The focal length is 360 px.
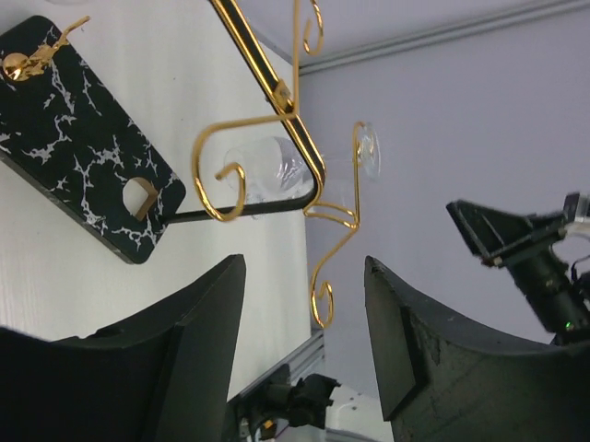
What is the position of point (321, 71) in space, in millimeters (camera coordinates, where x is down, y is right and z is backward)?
(-413, 59, -986)

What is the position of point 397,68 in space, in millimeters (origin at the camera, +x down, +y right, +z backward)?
(-384, 246, -898)

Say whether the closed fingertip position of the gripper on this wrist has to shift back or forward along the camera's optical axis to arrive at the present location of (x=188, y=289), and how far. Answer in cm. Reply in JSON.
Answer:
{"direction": "back", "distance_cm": 4.4}

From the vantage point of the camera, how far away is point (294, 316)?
0.87 meters

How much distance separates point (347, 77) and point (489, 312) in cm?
68.0

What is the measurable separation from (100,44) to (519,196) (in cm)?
82.6

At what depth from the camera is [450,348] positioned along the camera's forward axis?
0.198 ft

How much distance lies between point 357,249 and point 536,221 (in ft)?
1.76

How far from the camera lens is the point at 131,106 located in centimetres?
47.4

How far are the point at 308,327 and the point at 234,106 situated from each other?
56.9 centimetres

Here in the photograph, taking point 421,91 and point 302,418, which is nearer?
point 302,418

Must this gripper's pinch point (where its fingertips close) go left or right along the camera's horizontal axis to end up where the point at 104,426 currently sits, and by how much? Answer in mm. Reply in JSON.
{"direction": "left", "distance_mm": 31}

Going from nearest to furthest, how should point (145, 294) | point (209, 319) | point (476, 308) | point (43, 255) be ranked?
point (209, 319) < point (43, 255) < point (145, 294) < point (476, 308)

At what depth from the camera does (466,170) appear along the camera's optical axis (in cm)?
83.6

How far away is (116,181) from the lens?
0.43m

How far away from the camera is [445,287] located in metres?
0.86

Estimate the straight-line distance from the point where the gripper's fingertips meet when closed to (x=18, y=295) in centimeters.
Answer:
34.2

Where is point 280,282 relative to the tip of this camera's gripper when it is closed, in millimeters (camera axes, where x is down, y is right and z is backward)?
(117, -44, -663)

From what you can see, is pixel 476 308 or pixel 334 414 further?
pixel 476 308

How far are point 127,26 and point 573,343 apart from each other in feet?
2.27

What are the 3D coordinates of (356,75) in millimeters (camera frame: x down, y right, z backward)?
(-384, 149, -945)

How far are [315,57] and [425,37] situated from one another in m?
0.28

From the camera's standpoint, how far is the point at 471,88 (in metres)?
0.83

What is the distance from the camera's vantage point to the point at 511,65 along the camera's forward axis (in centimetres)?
79.6

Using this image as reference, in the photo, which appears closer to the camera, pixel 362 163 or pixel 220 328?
pixel 220 328

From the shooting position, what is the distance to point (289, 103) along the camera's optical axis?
0.926 feet

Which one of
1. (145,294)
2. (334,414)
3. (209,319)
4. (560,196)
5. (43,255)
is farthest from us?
(560,196)
